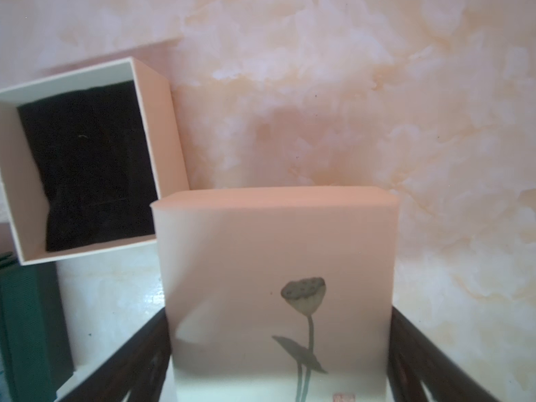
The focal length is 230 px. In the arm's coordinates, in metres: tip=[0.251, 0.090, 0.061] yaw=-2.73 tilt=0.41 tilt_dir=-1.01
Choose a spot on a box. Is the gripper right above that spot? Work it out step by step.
Box: at (27, 203)
Where the gripper would land: (276, 321)
Offset right in the picture ~ -0.144 m
Offset up in the picture ~ 0.040 m
Picture right, in the arm's axes = (cos(yaw), sin(yaw)) = (cos(-2.73), sin(-2.73)) = (-0.916, -0.400)
Picture up, in the arm's axes = (-sin(yaw), cos(yaw)) = (0.400, -0.916)
Move = offset right * picture right + offset up * picture up = -0.144 * (-0.916, -0.400) + 0.040 * (0.400, -0.916) = (0.148, 0.021) m
Goal = tip + move = (0.251, 0.090) + (0.148, 0.021) = (0.399, 0.111) m
Length of the move = sqrt(0.148**2 + 0.021**2) = 0.149 m
Lined up (within 0.02 m)? 0.149 >= 0.02, so no
